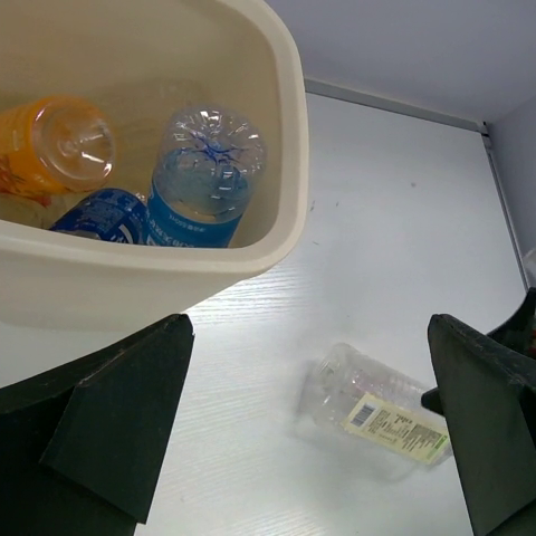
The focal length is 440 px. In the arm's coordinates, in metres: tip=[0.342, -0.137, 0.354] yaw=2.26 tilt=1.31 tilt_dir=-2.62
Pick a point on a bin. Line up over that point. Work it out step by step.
Bin: at (140, 58)
Spot straight below the gripper: (133, 402)
Error right in the picture: about -0.059 m
Error up in the picture: about 0.233 m
Picture right, in the arm's axes = (cos(yaw), sin(yaw)) = (cos(2.26), sin(2.26)) = (-0.636, 0.772)
Picture up, in the arm's axes = (-sin(yaw), cos(yaw)) = (-0.772, -0.636)
Move = error right * picture right + error up * picture up = -0.059 * (-0.636, 0.772) + 0.233 * (-0.772, -0.636) = (-0.142, -0.194) m
Goal = tip + move = (0.342, -0.137) + (-0.142, -0.194) = (0.200, -0.331) m
Length of the move = sqrt((-0.142)^2 + (-0.194)^2) = 0.240 m
Lined up already (within 0.02 m)? 0.240 >= 0.02, so no
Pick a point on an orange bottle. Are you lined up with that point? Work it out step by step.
Orange bottle: at (48, 145)
Spot straight below the gripper: (133, 402)
Error right in the picture: about -0.100 m
Error up in the picture: about 0.138 m
Picture right, in the arm's axes = (cos(yaw), sin(yaw)) = (cos(2.26), sin(2.26)) = (-0.636, 0.772)
Picture up, in the arm's axes = (-sin(yaw), cos(yaw)) = (-0.772, -0.636)
Move = error right * picture right + error up * picture up = -0.100 * (-0.636, 0.772) + 0.138 * (-0.772, -0.636) = (-0.043, -0.165) m
Goal = tip + move = (0.342, -0.137) + (-0.043, -0.165) = (0.299, -0.302) m
Length of the move = sqrt((-0.043)^2 + (-0.165)^2) = 0.171 m
Lined up (within 0.02 m)? 0.171 >= 0.02, so no
